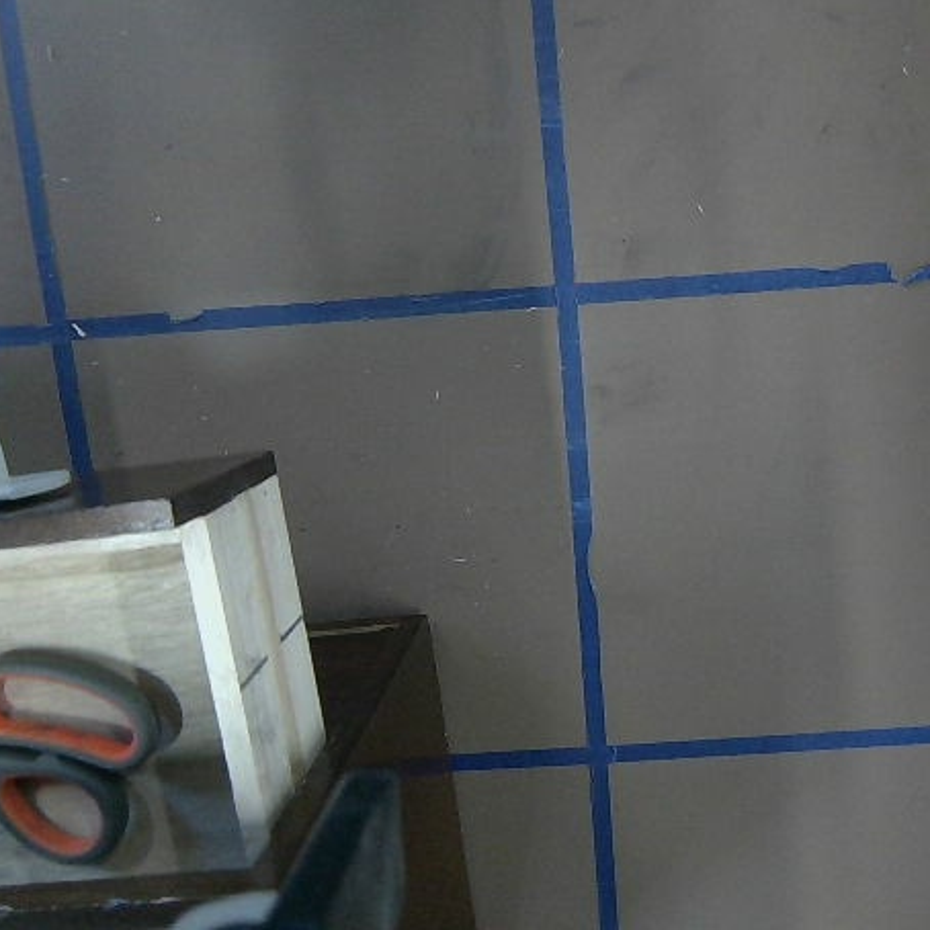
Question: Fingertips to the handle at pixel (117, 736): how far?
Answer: around 24.9 cm

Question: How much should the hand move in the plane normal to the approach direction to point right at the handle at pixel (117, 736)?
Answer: 18.2 cm to the left / 6.0 cm down

